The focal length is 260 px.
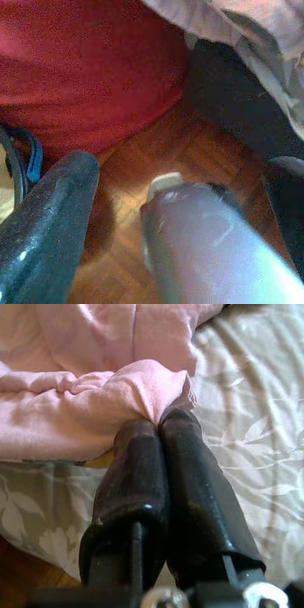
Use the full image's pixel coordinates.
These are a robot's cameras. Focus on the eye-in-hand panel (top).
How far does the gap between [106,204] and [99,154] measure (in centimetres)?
11.8

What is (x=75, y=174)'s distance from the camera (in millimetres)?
80

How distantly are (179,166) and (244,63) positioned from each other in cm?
27.2

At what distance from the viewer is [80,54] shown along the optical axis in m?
0.342

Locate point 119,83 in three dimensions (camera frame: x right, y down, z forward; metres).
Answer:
(-0.055, -0.114, 0.429)

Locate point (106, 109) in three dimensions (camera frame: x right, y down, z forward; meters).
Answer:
(-0.081, -0.075, 0.463)

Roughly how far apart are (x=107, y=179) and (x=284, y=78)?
1.330 ft

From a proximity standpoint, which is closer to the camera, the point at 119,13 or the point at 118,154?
the point at 119,13

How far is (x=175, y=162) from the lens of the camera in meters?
0.583

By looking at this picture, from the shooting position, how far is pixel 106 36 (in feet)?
1.130

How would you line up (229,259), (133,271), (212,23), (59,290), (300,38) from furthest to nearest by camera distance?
1. (133,271)
2. (212,23)
3. (300,38)
4. (229,259)
5. (59,290)

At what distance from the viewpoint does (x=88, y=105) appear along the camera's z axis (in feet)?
1.396

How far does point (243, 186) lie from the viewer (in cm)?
55.4

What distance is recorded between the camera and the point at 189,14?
11.25 inches

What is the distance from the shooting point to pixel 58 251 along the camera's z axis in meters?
0.065

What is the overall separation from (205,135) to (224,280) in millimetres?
498

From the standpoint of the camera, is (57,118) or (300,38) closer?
(300,38)
